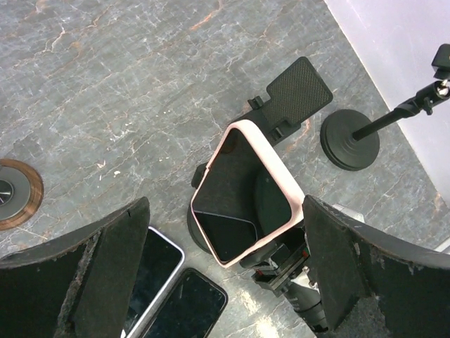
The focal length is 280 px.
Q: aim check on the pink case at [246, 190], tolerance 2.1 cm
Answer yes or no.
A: No.
